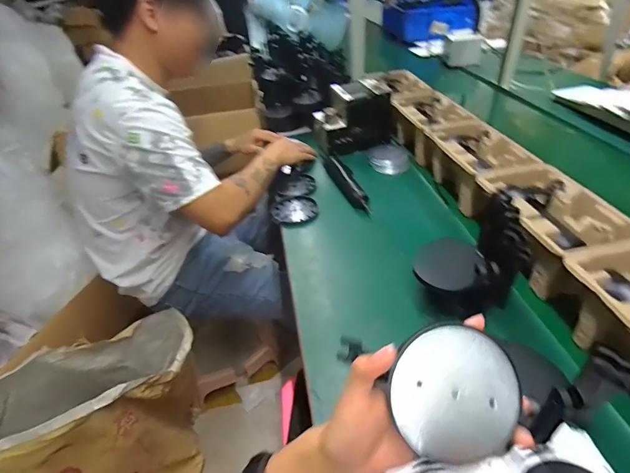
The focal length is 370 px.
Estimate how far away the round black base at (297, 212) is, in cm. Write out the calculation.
Opposite edges: (271, 216), (317, 206)
True span ≈ 10.2 cm
Span in pixels = sqrt((317 - 271)^2 + (216 - 206)^2) = 47 px
Distance = focal length * true span / span in pixels = 370 * 10.2 / 47 = 80.3 cm
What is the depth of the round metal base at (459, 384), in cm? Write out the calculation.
Opposite edges: (379, 383), (520, 384)
True span ≈ 10.4 cm
Span in pixels = sqrt((520 - 379)^2 + (384 - 383)^2) = 141 px
Distance = focal length * true span / span in pixels = 370 * 10.4 / 141 = 27.3 cm
